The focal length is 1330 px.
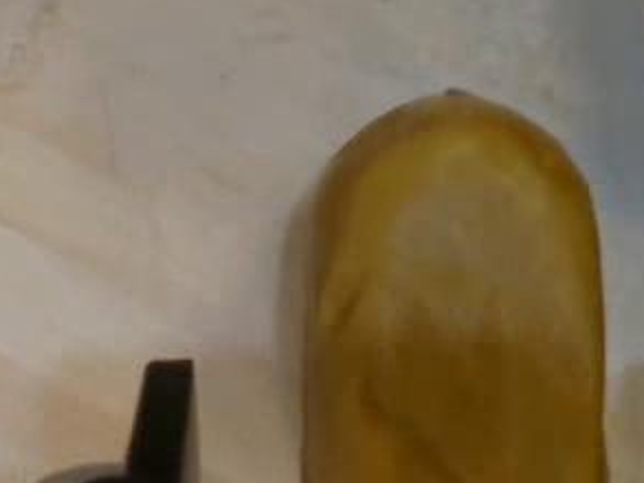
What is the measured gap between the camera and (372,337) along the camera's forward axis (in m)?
0.246

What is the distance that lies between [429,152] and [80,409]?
95 mm

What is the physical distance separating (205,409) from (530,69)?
9.8cm

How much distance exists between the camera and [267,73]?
11.21 inches

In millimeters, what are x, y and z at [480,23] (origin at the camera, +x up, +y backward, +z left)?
(46, -281, -33)

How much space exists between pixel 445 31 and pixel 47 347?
4.28 inches

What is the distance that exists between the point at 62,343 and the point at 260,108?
0.066m

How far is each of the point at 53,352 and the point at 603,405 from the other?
0.115 metres

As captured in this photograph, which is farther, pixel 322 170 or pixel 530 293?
pixel 322 170

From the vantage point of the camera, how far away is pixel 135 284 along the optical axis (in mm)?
284

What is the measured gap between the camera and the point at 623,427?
0.888 ft

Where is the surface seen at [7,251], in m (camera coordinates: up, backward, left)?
(-0.002, -0.288, 0.069)

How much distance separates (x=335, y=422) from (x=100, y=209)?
0.075 meters

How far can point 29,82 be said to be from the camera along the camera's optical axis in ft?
0.955

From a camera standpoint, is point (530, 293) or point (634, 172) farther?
point (634, 172)

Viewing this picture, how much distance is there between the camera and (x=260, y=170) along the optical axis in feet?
0.929

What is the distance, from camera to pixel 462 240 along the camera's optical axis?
0.246 meters

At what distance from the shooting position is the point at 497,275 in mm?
245

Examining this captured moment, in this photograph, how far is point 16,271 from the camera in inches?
11.30

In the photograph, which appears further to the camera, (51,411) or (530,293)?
(51,411)

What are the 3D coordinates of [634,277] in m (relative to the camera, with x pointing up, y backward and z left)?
(-0.007, -0.273, -0.062)
